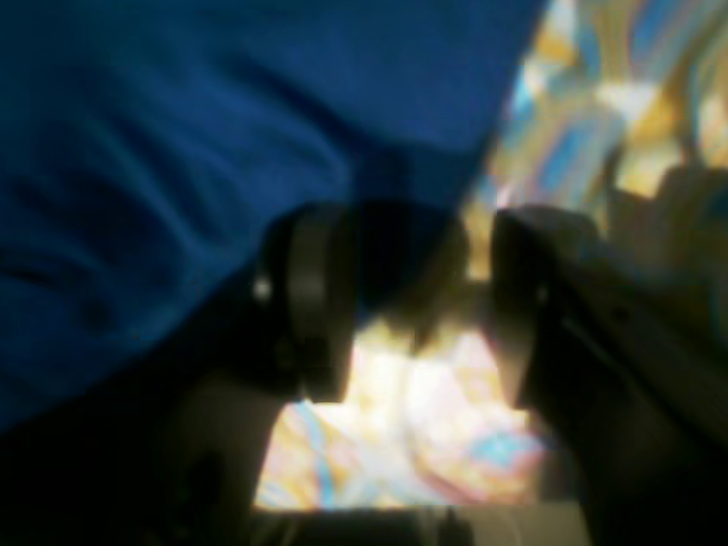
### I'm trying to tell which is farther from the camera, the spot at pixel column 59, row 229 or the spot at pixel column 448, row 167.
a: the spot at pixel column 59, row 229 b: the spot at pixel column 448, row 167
a

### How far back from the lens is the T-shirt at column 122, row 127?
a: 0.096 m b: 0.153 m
b

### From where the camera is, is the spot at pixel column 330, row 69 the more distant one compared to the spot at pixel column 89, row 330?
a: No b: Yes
a

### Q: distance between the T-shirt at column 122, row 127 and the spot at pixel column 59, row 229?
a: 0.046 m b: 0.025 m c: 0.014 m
a

